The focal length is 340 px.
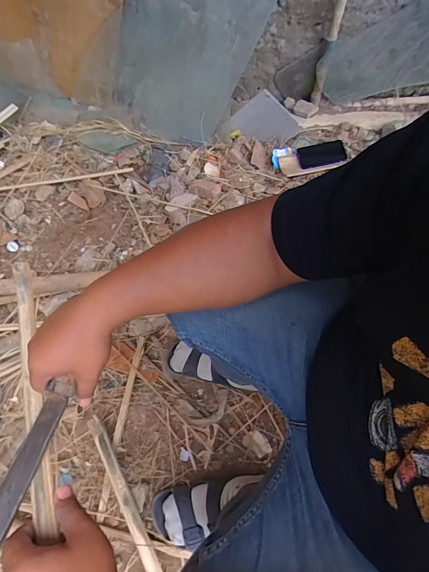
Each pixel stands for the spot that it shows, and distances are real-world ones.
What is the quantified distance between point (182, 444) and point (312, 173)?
0.827 meters

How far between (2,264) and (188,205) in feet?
1.763

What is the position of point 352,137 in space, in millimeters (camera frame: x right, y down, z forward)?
(427, -459, 1041)

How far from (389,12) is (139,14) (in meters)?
0.647

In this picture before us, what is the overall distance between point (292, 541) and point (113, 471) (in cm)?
44.8

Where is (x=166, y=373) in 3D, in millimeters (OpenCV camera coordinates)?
(-116, 209, 802)

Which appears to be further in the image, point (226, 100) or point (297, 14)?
point (226, 100)

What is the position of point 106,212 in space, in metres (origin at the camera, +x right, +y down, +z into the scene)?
(-0.324, -0.221, 1.010)

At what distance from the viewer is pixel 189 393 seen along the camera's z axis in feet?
2.598

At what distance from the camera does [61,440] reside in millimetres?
730

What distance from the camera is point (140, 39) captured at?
0.913 metres

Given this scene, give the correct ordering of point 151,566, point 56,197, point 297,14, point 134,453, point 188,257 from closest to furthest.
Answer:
point 188,257, point 151,566, point 134,453, point 297,14, point 56,197

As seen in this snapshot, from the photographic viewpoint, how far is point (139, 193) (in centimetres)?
103.0

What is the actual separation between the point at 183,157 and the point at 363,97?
23.42 inches

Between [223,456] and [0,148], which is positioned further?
[0,148]

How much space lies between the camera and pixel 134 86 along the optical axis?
39.74 inches

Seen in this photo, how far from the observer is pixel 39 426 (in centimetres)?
37.4

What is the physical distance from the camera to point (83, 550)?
0.954 ft

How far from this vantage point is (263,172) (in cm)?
102.0

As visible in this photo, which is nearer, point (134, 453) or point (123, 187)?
point (134, 453)

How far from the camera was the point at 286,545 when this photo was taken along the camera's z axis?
35.6 cm

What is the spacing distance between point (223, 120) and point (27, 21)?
570mm

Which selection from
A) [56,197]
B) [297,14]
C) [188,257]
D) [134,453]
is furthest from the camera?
[56,197]
